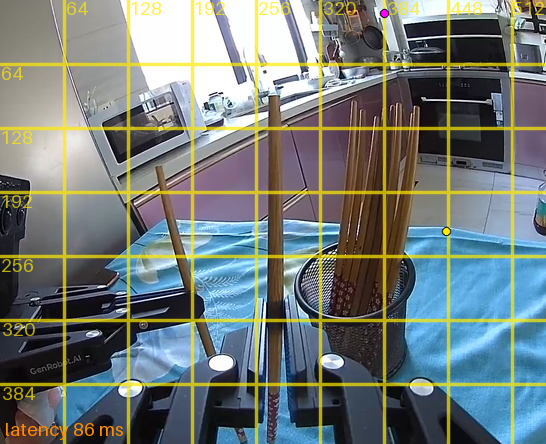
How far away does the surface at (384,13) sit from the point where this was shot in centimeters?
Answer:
~204.9 cm.
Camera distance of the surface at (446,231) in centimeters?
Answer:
~33.2 cm.
